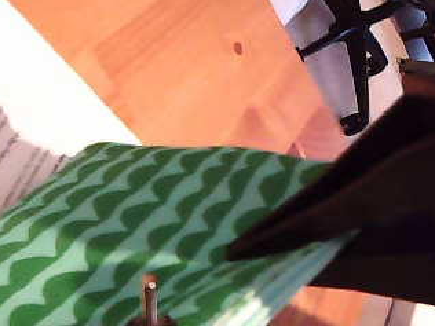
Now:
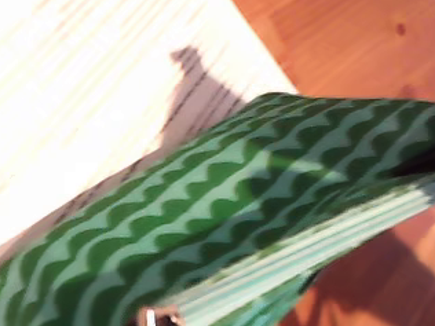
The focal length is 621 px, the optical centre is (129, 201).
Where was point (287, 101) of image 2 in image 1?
[113, 154]
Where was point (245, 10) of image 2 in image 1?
[63, 47]
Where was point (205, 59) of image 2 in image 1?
[15, 117]
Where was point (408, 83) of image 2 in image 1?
[250, 105]
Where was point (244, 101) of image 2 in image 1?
[68, 155]
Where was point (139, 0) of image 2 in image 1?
out of view
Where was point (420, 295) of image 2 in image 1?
out of view
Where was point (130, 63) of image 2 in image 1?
out of view
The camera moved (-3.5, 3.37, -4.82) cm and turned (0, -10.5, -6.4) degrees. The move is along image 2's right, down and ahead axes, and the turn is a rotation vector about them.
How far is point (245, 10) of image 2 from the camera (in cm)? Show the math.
Match in image 1: (63, 47)
Lens distortion: small
With the camera's turn undone = (63, 47) rotated by (0, 10.5, 6.4) degrees = (195, 47)
Parallax in x = 195 - 245 = -50 px
Pixels from centre = 195 - 129 = 66 px
Depth = (focal length * move right - pixels from centre * move ahead) / parallax = (621 * (-3.5) - 66 * (-4.82)) / (-50) = (-2173.5 - (-318.12)) / (-50) = -1855.38 / (-50) = 37.1 cm
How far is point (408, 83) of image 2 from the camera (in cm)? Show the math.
Match in image 1: (250, 105)
Lens distortion: small
With the camera's turn undone = (250, 105) rotated by (0, 10.5, 6.4) degrees = (385, 121)
Parallax in y = 121 - 83 = 38 px
Pixels from centre = 121 - 201 = -80 px
Depth = (focal length * move down - pixels from centre * move ahead) / parallax = (621 * 3.37 - (-80) * (-4.82)) / 38 = (2092.77 - 385.6) / 38 = 1707.17 / 38 = 44.9 cm
